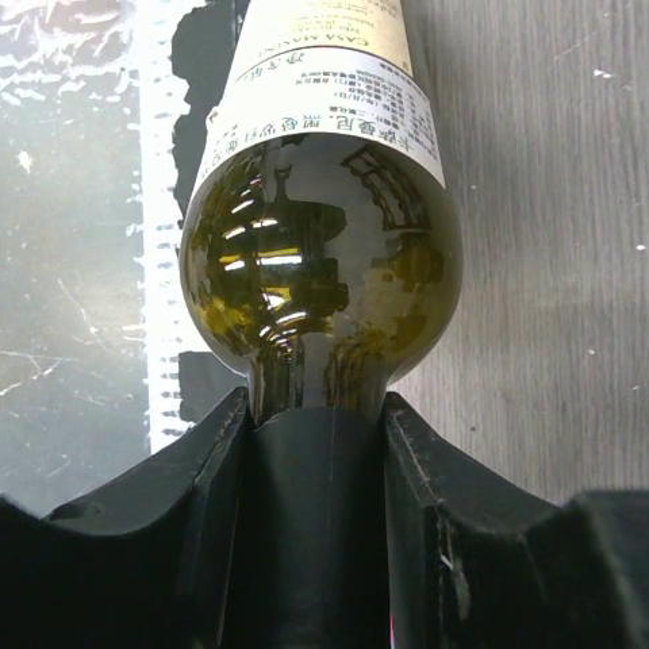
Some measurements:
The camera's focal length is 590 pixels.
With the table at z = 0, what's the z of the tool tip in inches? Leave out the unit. 5.8
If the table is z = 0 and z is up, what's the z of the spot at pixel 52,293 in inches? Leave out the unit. 0.0
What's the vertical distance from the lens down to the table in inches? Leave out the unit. 11.2
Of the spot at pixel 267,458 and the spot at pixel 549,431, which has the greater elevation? spot at pixel 267,458
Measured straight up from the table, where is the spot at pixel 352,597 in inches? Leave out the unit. 7.4
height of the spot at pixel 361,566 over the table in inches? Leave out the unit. 7.3
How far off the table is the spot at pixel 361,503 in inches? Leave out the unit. 7.1
